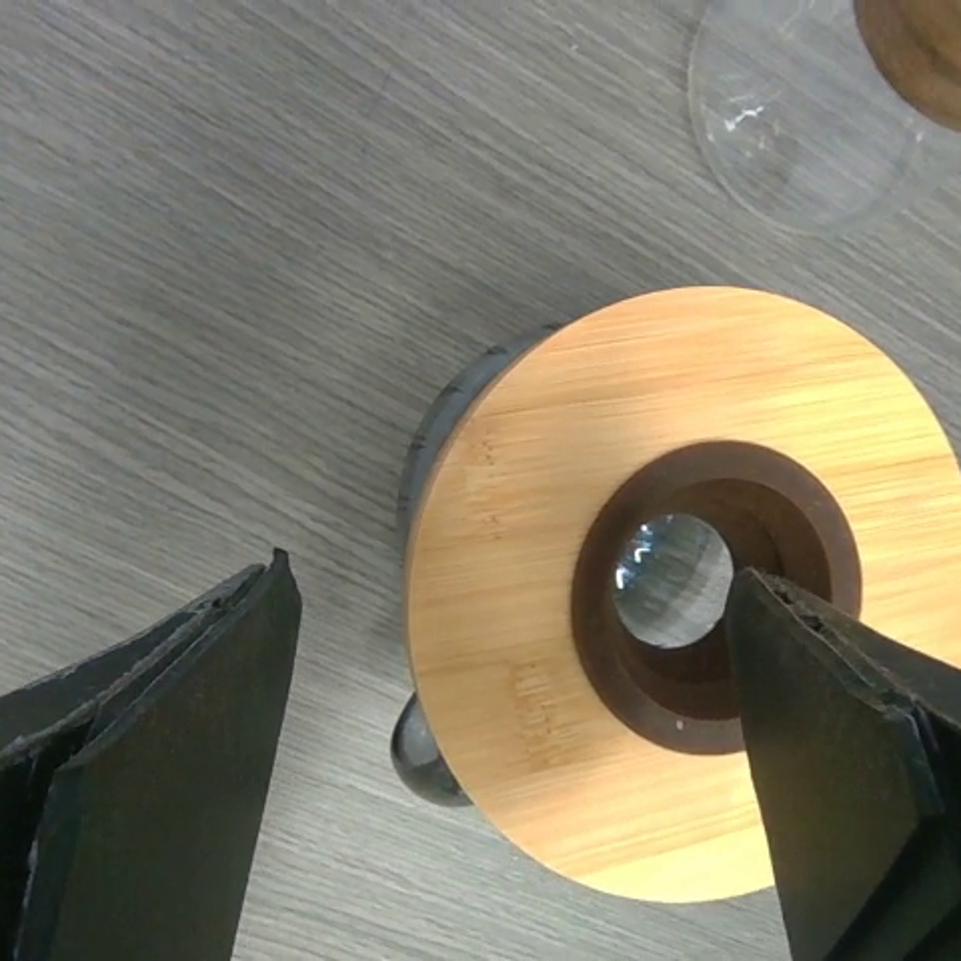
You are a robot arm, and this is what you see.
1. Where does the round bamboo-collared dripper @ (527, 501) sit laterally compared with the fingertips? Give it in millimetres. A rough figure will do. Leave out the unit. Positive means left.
-2
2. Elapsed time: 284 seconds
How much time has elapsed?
284 seconds
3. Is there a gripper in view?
Yes, two dark gripper fingers show at the bottom of the photo.
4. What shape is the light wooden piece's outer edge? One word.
Round
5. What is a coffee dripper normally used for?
It holds ground coffee while hot water is poured through to brew it.
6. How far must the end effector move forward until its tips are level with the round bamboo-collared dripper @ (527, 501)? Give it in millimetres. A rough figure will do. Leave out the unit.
16
